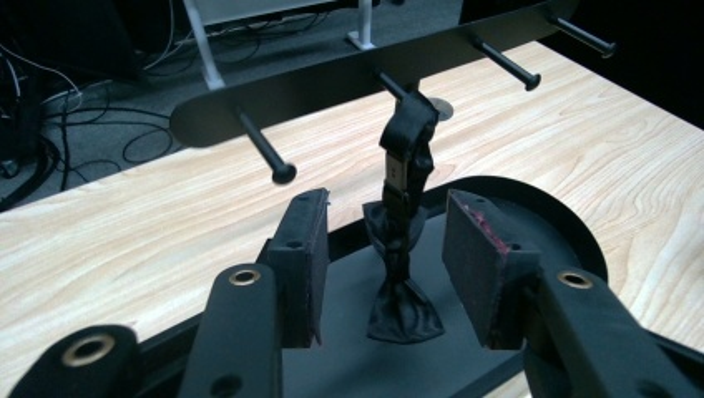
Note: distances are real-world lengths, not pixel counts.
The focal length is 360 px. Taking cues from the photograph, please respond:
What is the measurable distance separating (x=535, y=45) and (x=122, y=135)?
4.587 feet

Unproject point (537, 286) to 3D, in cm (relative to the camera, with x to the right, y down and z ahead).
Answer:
(3.7, 1.8, 7.2)

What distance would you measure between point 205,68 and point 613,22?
137.0 cm

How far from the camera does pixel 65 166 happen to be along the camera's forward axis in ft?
4.079

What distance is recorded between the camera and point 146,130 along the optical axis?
4.483 feet

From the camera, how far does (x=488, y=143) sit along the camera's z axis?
0.410 metres

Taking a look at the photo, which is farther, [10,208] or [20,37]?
[20,37]

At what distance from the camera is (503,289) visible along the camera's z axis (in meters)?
0.075

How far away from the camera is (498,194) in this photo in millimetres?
348

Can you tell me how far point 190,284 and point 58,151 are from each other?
1374 mm

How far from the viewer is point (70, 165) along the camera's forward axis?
124.9 cm

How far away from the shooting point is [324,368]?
257 millimetres

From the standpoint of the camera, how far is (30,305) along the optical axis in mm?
286

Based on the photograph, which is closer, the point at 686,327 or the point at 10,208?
the point at 686,327

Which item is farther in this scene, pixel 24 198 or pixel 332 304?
pixel 24 198

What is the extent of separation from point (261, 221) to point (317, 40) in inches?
65.00

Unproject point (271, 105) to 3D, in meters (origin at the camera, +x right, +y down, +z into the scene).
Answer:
(-0.033, -0.039, 0.148)

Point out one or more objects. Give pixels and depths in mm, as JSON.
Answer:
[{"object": "black strap", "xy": [402, 241], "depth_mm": 200}]
